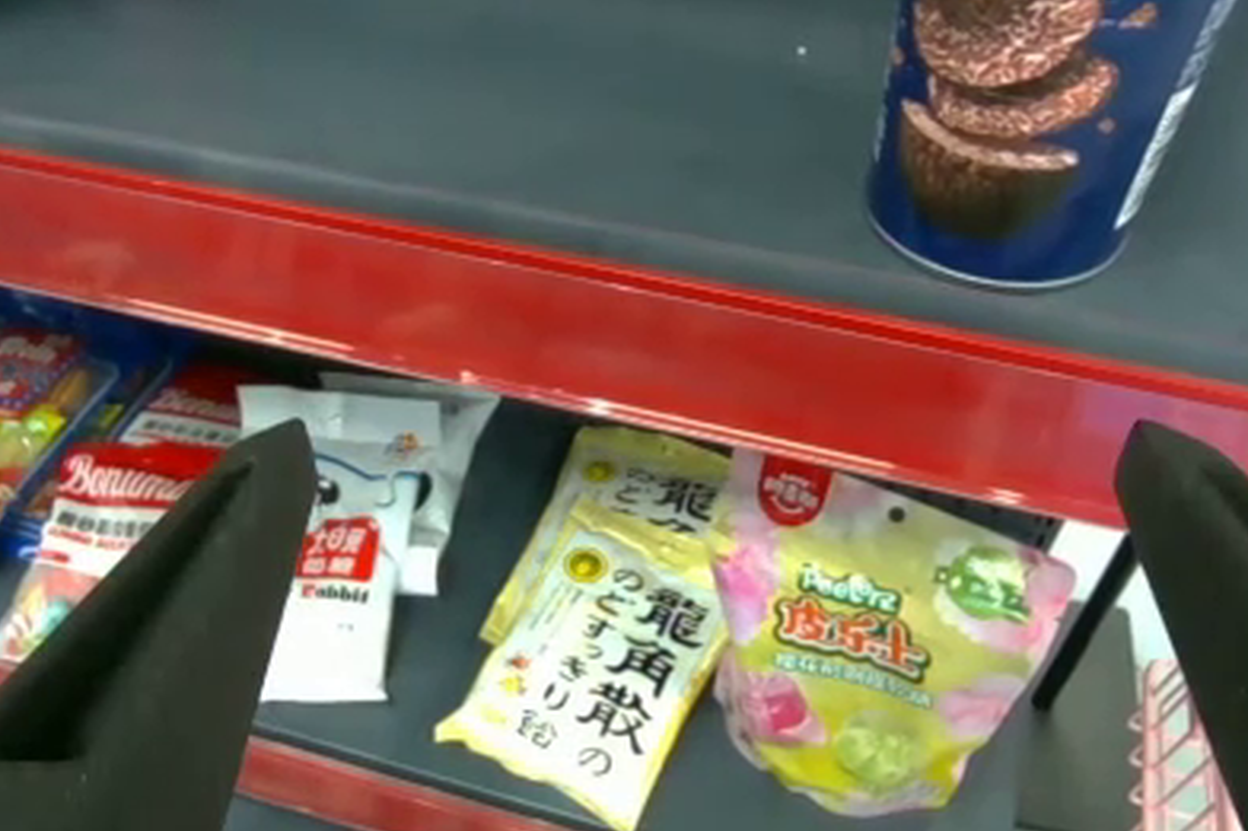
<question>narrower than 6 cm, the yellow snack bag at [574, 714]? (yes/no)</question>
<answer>No</answer>
